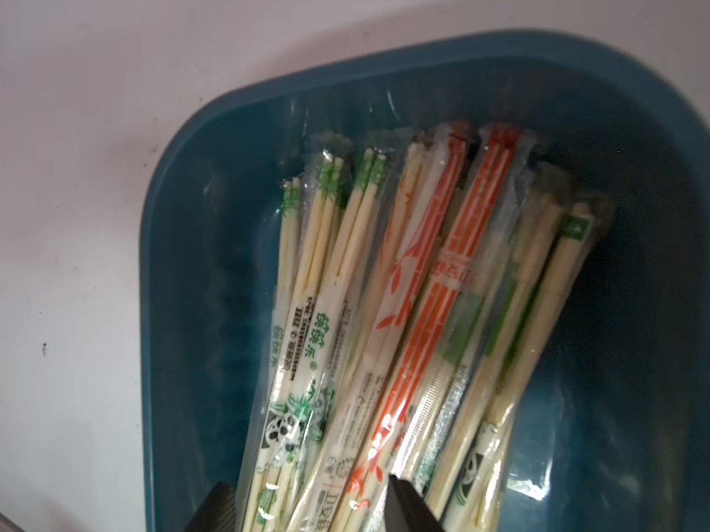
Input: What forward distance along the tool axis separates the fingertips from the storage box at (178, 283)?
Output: 83 mm
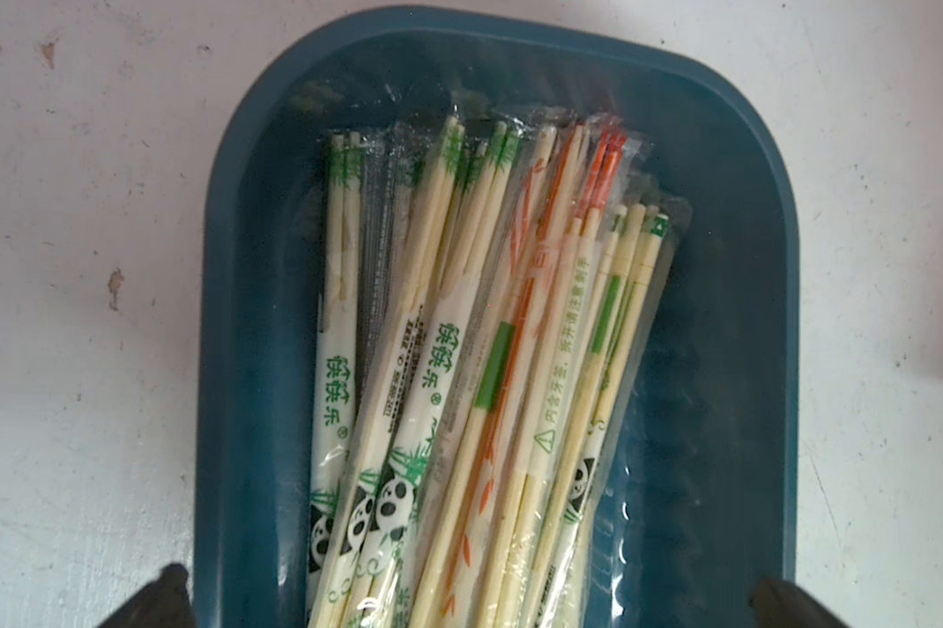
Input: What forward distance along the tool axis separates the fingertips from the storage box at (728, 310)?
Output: 110 mm
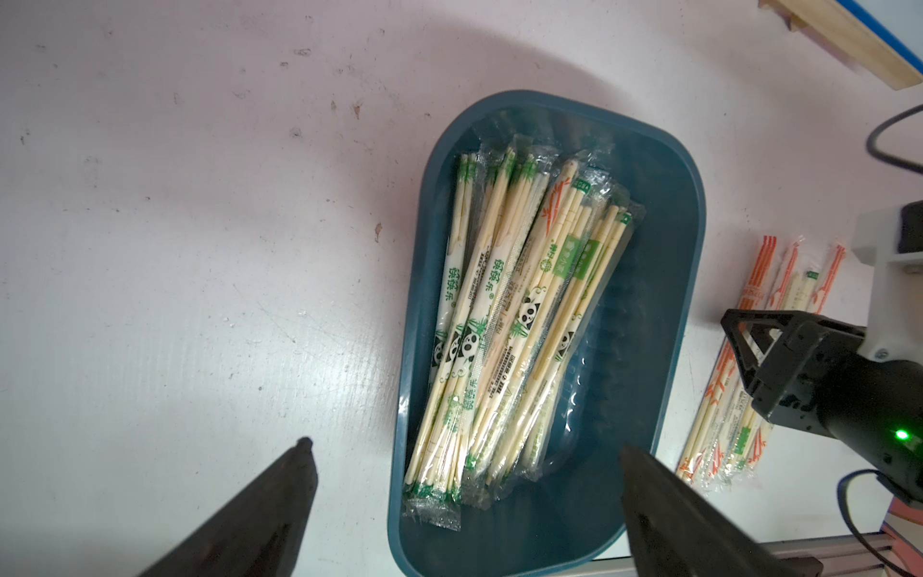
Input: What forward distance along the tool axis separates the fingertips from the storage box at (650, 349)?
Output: 109 mm
